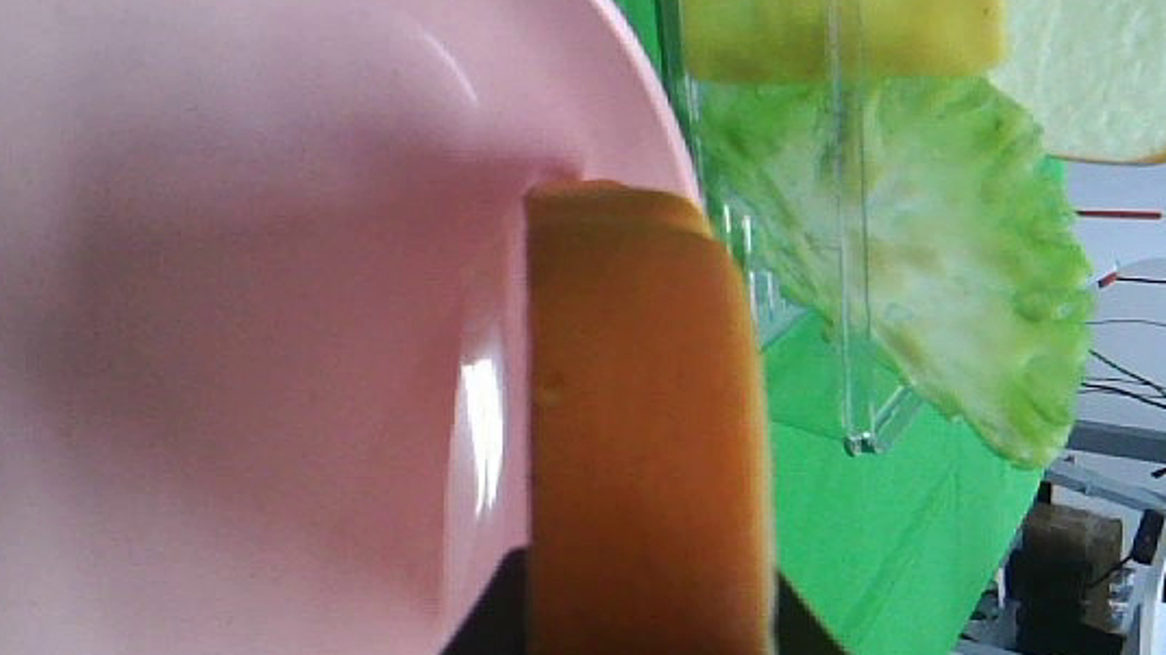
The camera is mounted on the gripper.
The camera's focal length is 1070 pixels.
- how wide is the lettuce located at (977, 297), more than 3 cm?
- yes
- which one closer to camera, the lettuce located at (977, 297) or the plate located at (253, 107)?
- the plate
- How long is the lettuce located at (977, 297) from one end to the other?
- 9 cm
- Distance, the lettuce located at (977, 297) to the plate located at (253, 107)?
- 15 cm
